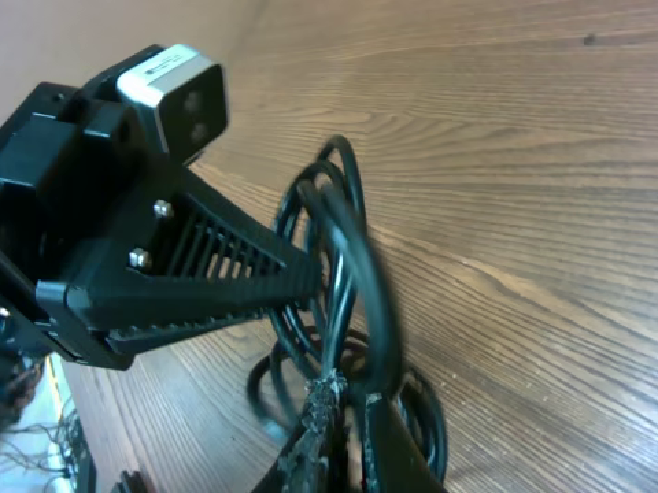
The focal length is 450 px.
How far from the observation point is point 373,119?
0.499m

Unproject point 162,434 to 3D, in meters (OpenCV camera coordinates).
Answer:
(-0.192, 0.219, 0.529)

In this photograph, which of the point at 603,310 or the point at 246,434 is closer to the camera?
the point at 603,310

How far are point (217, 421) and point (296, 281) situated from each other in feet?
1.195

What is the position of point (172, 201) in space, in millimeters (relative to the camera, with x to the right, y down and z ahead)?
(-57, -16, 166)

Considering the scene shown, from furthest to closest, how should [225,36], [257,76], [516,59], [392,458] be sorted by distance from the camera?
[225,36] → [257,76] → [516,59] → [392,458]

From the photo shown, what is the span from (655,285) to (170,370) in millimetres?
526

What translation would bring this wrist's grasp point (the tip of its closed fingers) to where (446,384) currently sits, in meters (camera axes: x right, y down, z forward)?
(0.079, 0.065, 0.222)

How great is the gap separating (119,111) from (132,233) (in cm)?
4.1

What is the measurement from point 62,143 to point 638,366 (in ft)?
0.968

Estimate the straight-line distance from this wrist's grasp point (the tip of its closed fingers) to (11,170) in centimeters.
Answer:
11.5

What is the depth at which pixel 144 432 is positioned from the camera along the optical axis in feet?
1.826

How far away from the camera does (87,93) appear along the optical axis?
0.510 ft

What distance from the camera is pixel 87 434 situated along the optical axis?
2.129ft

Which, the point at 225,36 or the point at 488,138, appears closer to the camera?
the point at 488,138

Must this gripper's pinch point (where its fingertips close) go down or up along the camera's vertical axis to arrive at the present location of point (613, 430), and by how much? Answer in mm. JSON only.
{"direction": "down", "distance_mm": 70}

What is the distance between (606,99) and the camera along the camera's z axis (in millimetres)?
317

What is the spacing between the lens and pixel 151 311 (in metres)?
0.148

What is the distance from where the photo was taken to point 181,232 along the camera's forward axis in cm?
16.7

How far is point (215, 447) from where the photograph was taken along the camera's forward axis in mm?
457

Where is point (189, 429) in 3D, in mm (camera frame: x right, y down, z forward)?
(-151, 201, 498)

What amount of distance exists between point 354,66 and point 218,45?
0.411 m

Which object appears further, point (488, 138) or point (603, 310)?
point (488, 138)

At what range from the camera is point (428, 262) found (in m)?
0.369

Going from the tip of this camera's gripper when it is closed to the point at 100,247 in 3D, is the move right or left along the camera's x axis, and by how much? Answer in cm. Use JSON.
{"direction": "left", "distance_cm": 8.0}

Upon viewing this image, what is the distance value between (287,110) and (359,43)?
0.137m

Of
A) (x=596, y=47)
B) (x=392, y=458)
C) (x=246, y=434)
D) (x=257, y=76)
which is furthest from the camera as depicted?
(x=257, y=76)
